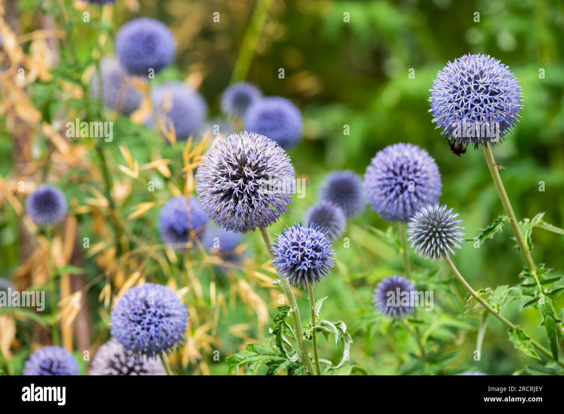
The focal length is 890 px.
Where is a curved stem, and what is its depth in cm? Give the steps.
Pixel: (313, 326)
Edge pixels: (309, 283), (317, 374)
Span in pixels = √((317 - 309)² + (374 - 283)²) = 91 px
Real span ≈ 4.3 cm
Distance = focal length · real span / span in pixels = 890 · 4.3 / 91 = 42.1 cm
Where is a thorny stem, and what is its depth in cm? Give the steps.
Pixel: (292, 310)
Edge pixels: (265, 228), (312, 374)
Span in pixels = √((312 - 265)² + (374 - 228)²) = 153 px
Real span ≈ 7.2 cm
Distance = focal length · real span / span in pixels = 890 · 7.2 / 153 = 41.9 cm
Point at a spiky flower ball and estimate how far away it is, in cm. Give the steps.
Pixel: (245, 182)
Edge pixels: (214, 221), (276, 143)
Span in pixels = √((276 - 214)² + (221 - 143)²) = 100 px
Real span ≈ 4.6 cm
Distance = focal length · real span / span in pixels = 890 · 4.6 / 100 = 40.9 cm
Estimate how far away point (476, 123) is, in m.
0.415
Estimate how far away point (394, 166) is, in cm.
48.5
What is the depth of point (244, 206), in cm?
41.3
